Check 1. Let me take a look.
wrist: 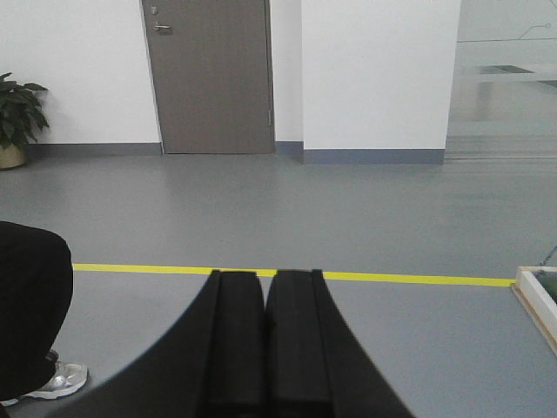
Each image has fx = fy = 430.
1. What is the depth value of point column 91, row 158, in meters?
3.50 m.
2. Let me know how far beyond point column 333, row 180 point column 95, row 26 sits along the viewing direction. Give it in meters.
0.43 m.
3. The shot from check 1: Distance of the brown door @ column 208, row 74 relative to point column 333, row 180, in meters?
1.25 m.
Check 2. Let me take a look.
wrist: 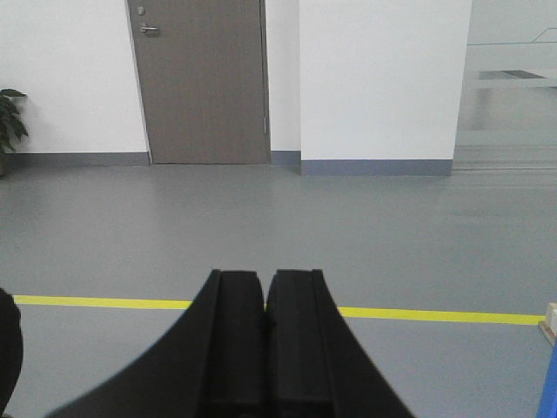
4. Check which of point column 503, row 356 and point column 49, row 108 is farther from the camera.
Point column 49, row 108.
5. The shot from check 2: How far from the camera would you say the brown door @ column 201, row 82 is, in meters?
2.98 m.
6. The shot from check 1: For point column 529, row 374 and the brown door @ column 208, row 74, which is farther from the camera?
The brown door @ column 208, row 74.
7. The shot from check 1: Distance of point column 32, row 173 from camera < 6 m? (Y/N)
Y.
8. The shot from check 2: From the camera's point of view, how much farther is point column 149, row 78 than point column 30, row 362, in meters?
1.63 m.
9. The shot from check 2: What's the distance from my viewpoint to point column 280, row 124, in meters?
3.00 m.
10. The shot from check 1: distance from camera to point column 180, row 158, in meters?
3.37 m.
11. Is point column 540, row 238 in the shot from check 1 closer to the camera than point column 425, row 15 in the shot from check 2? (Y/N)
Y.
